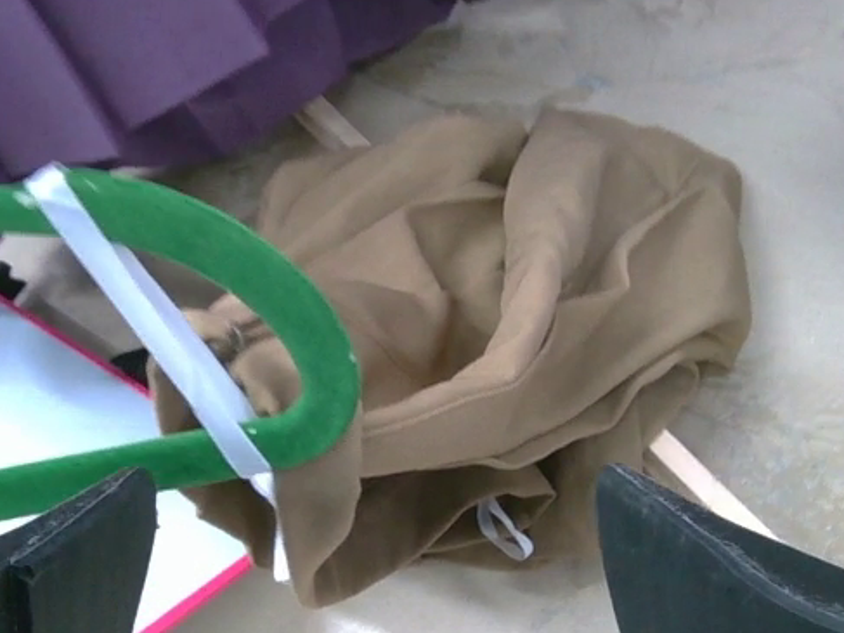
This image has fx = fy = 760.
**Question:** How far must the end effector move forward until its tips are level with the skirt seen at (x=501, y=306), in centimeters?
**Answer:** 13.5

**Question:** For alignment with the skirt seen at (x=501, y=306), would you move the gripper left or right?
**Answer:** right

